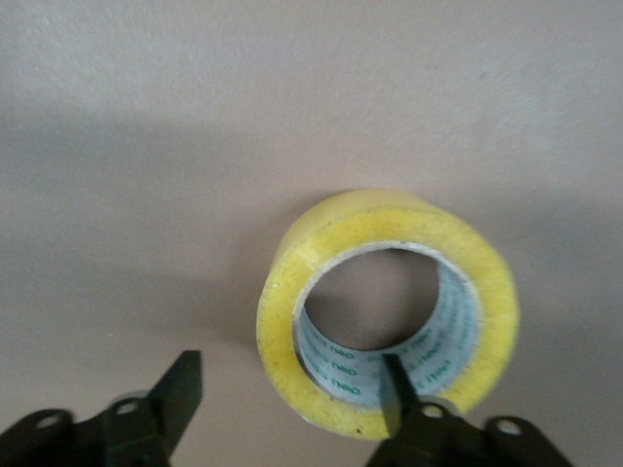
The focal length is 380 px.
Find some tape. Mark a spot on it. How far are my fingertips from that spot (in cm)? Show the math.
Where the fingertips would meet: at (290, 380), depth ~ 16.4 cm
Tape: at (455, 359), depth ~ 16.7 cm
Forward = object depth - fingertip depth = 16.7 - 16.4 = 0.3 cm
Right of the fingertips ~ 7.3 cm
Down from the fingertips ~ -0.8 cm
Distance = sqrt(forward**2 + right**2 + down**2) = sqrt(0.3**2 + 7.3**2 + (-0.8)**2) = 7.3 cm
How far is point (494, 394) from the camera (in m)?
0.218
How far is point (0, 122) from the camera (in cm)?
18.0
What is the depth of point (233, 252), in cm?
19.7
